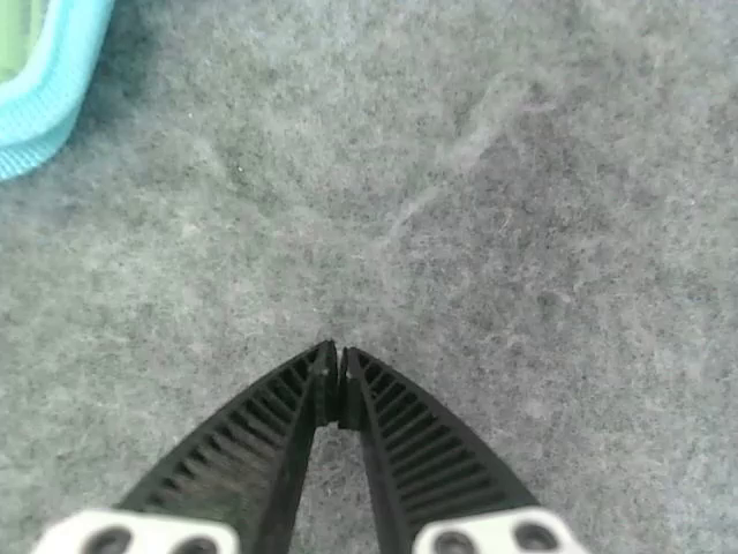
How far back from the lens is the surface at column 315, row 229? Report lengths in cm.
14.5 cm
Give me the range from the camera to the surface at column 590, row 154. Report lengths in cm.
15.7 cm
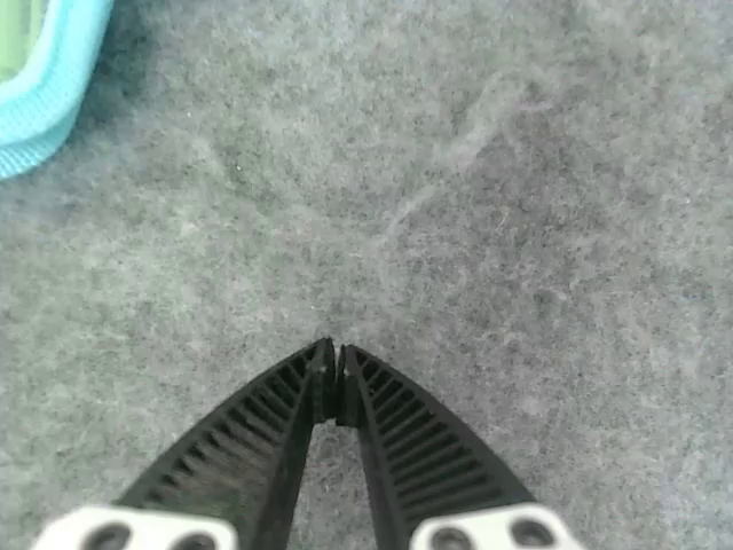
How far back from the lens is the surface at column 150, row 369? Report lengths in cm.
14.3 cm
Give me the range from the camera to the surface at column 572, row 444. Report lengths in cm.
15.6 cm
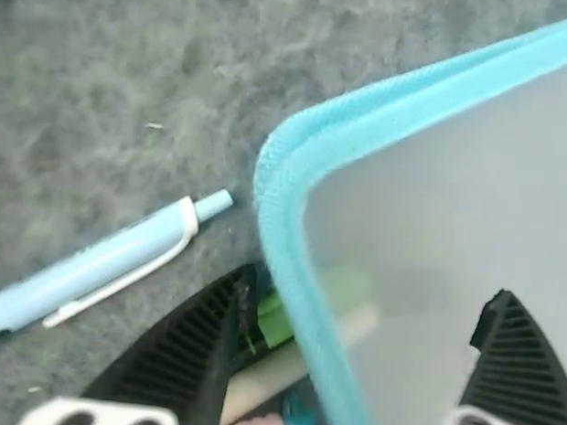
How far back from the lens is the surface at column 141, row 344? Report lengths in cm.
9.3 cm
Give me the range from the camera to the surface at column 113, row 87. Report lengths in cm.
11.9 cm
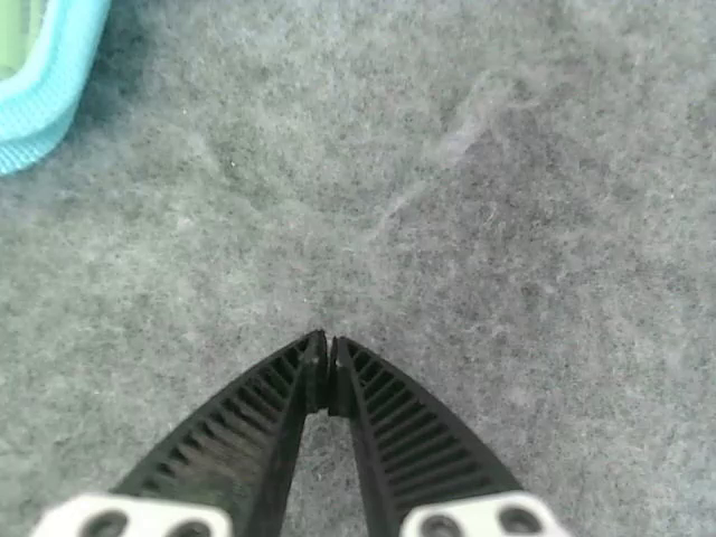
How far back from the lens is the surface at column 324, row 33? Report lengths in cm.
15.7 cm
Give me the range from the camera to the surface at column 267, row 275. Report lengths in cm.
14.9 cm
